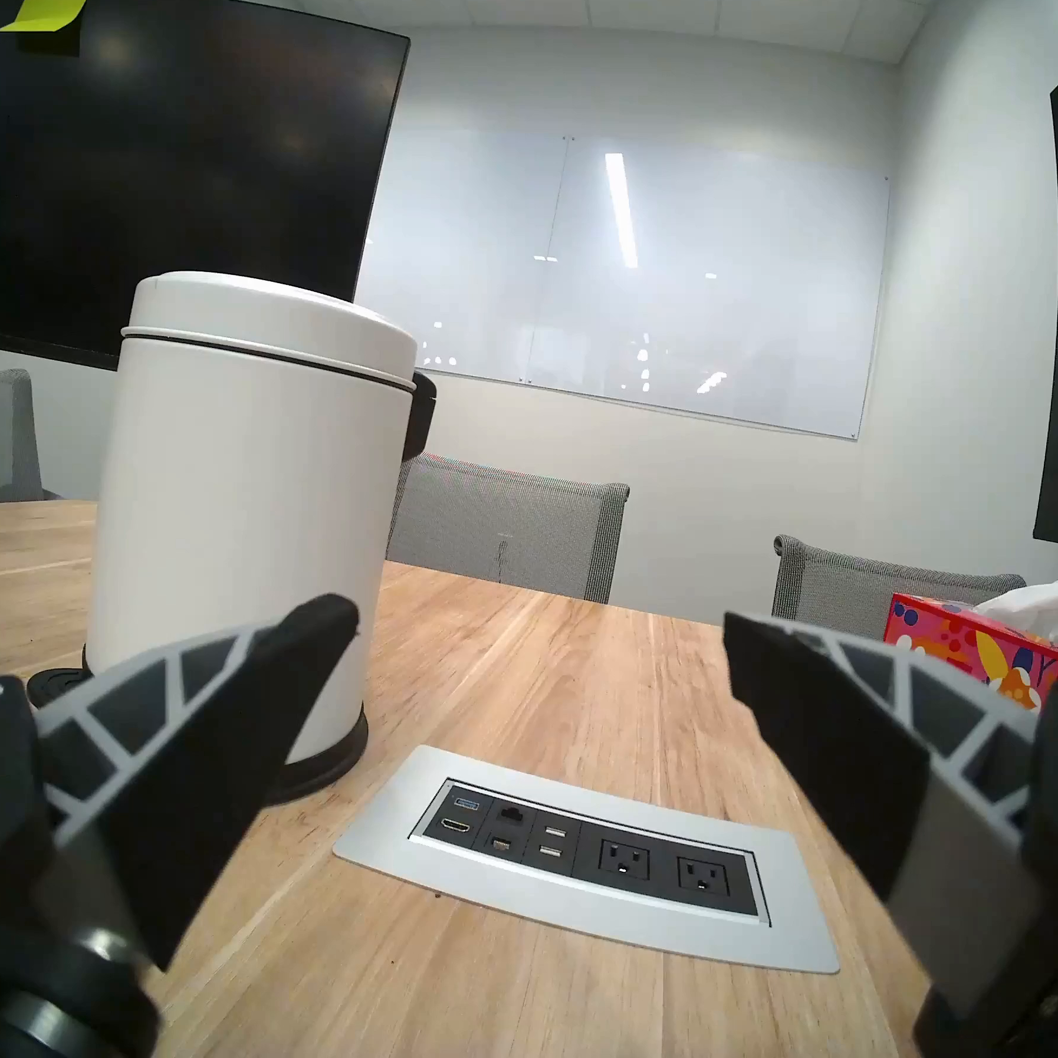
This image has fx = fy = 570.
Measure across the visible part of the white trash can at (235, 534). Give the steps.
Actual span ≈ 15.3 cm
Endpoints: (98, 507), (382, 563)
Span in the image = sqrt((382 - 98)^2 + (563 - 507)^2) = 289 px
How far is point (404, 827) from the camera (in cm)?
28.4
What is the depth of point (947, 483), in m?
1.608
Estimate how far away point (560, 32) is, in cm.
266.3
